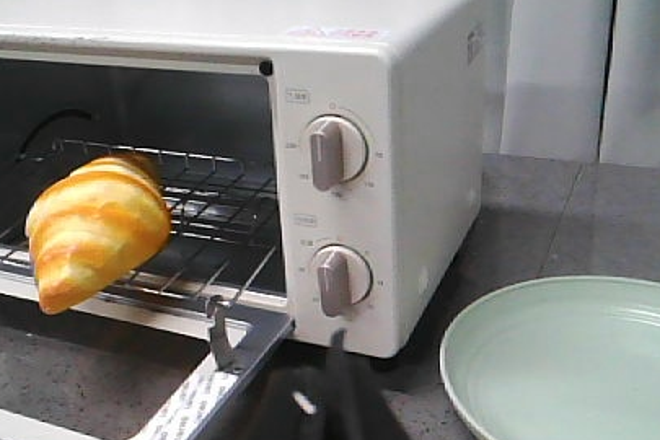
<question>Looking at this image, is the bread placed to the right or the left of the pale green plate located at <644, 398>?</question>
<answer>left</answer>
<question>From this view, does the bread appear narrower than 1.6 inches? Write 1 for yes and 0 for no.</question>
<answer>0</answer>
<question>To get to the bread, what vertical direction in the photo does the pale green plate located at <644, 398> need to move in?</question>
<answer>up</answer>
